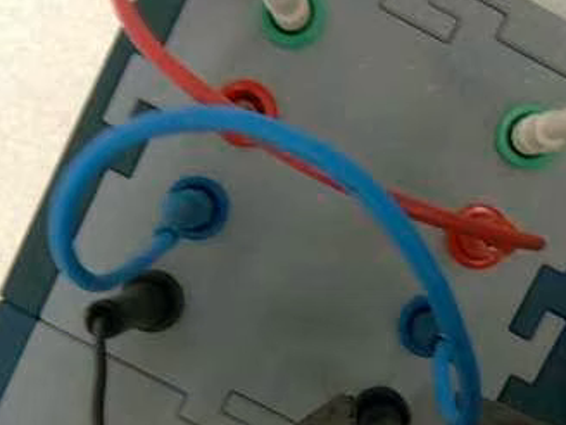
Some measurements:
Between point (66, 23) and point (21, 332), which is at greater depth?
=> point (66, 23)
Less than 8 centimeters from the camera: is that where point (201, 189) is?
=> No.
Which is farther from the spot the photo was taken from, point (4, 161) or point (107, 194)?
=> point (4, 161)
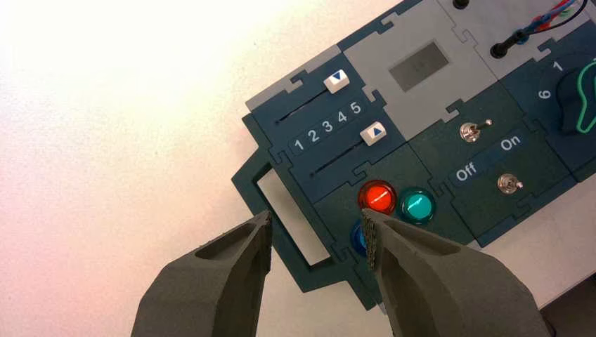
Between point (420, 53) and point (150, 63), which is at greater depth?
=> point (150, 63)
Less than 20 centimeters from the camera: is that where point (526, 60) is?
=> No.
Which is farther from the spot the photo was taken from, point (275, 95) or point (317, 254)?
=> point (317, 254)
